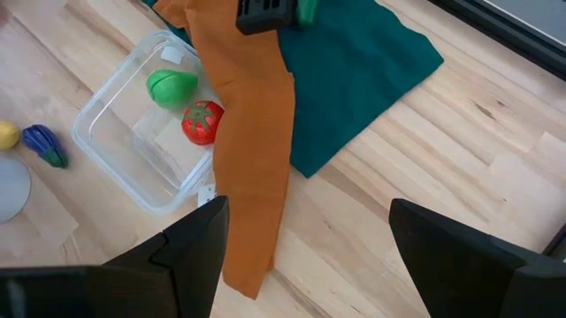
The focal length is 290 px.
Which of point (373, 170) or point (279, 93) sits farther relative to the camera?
point (373, 170)

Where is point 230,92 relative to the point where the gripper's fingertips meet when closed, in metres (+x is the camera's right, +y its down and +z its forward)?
(-0.062, -0.090, 0.186)

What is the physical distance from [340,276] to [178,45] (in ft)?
1.236

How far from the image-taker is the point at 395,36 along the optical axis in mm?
361

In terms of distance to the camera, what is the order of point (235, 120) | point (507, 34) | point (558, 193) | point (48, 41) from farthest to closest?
point (48, 41), point (507, 34), point (558, 193), point (235, 120)

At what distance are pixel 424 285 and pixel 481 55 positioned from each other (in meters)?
0.375

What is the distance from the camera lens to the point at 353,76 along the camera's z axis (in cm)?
36.4

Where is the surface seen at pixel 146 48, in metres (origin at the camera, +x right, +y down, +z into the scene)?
(-0.169, -0.143, 0.359)

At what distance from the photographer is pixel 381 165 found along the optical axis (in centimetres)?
34.3

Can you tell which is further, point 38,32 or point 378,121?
point 38,32

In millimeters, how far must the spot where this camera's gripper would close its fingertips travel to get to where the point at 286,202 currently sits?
244

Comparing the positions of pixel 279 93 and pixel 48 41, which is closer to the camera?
pixel 279 93

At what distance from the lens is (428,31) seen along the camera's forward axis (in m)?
0.366

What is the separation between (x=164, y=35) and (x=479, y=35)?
418 mm

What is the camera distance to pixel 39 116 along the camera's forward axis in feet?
1.401

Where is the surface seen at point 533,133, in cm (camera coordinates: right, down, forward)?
(29.2, -3.2, 32.6)

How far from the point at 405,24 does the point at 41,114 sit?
0.537 meters

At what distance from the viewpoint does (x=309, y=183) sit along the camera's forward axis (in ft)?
1.152

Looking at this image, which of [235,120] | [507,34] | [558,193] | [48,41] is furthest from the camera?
[48,41]

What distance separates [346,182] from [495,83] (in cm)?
21.7

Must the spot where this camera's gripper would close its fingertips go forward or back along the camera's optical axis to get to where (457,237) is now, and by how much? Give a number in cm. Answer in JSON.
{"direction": "back", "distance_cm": 3.5}

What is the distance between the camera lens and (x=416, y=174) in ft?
1.102

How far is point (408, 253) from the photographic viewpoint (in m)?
0.096

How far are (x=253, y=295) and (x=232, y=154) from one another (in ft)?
0.507

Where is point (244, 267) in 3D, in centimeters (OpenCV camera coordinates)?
(-3.9, 11.7, 31.7)

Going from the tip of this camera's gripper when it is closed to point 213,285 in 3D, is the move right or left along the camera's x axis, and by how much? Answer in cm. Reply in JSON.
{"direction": "left", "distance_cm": 3.1}

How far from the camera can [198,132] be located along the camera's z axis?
33.1 cm
